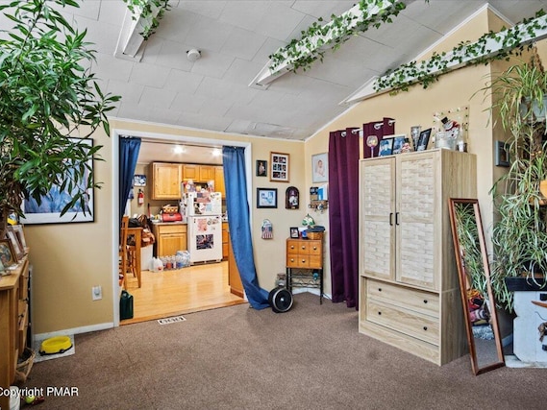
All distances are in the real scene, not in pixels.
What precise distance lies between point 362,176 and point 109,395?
269 cm

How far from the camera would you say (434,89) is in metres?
3.07

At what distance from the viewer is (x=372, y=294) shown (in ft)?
10.2

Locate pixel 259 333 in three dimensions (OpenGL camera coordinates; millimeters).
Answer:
(-141, -1236, -3102)

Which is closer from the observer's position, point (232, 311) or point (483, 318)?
point (483, 318)

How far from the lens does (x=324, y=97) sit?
355cm

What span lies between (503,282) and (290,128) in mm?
2711

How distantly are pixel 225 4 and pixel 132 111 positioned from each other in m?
1.55

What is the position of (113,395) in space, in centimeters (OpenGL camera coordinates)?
(-105, -126, -210)

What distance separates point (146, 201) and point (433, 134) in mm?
5670

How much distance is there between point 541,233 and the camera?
2514 mm

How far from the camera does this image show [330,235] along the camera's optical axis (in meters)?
3.93

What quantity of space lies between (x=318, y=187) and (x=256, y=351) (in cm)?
231

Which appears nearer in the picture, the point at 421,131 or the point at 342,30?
the point at 342,30

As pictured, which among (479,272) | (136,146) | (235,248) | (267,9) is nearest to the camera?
(267,9)

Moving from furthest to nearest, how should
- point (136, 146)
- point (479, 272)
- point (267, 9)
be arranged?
point (136, 146), point (479, 272), point (267, 9)

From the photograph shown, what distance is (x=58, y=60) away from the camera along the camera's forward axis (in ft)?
3.81

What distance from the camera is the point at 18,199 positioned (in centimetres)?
156

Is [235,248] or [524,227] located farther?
[235,248]

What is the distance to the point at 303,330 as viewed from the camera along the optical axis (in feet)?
10.4

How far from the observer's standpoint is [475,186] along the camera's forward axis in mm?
2798

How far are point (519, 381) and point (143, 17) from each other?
349 cm

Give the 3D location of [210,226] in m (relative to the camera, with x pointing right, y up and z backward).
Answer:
(-1.29, -0.43, -6.53)
